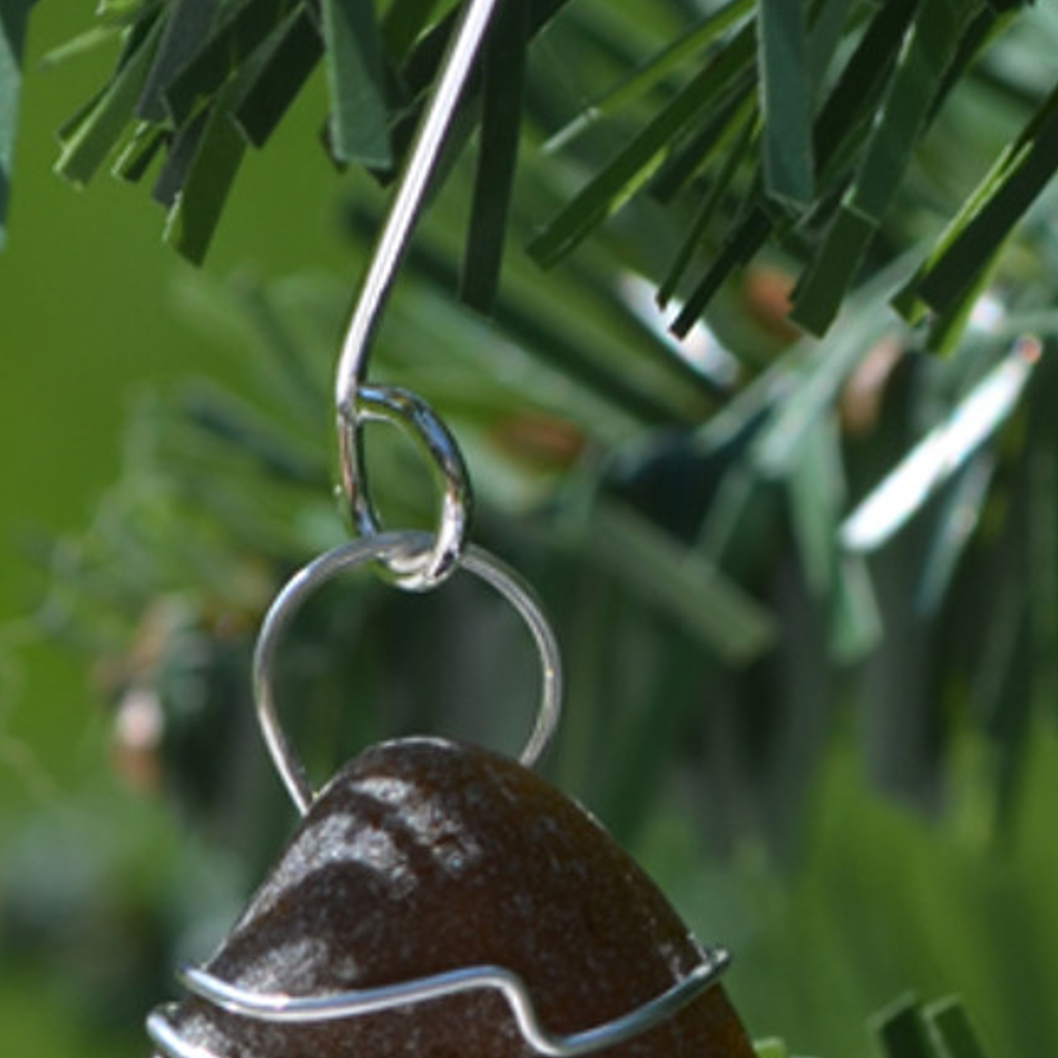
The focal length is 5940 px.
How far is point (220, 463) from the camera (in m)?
0.247
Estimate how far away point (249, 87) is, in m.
0.189
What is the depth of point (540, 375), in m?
0.254
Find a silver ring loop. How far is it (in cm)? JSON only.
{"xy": [392, 559], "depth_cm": 20.8}
